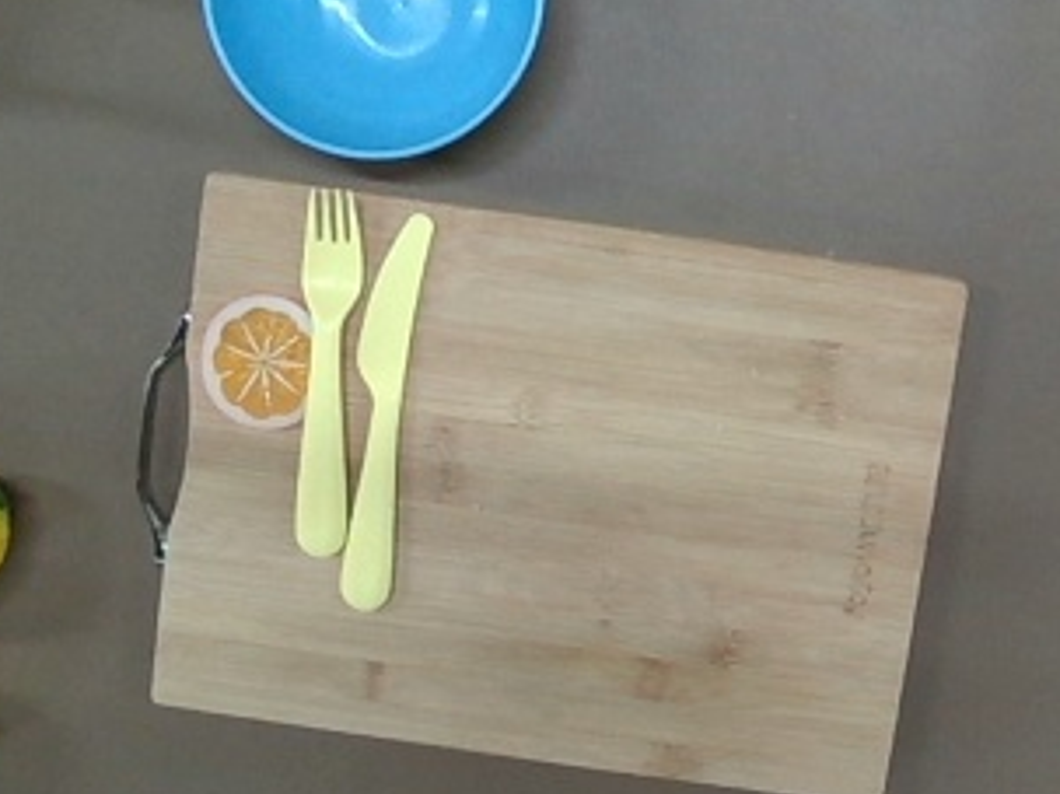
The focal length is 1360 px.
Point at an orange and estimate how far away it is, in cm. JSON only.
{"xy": [260, 337], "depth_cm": 58.3}
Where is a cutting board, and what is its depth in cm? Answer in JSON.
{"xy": [669, 442], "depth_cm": 59.0}
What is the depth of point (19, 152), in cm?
58.8
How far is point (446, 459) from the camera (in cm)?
59.1
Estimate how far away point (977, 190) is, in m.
0.592
